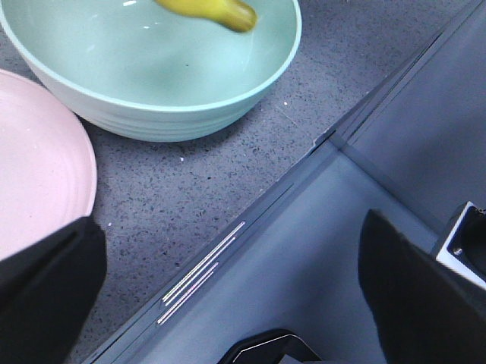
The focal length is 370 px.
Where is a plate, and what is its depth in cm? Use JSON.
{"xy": [48, 164], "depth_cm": 26.8}
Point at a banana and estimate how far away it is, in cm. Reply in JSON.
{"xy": [233, 14], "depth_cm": 32.4}
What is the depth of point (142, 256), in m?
0.254
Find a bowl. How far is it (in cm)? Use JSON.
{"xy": [150, 73], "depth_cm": 32.4}
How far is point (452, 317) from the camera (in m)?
0.069
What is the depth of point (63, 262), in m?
0.078
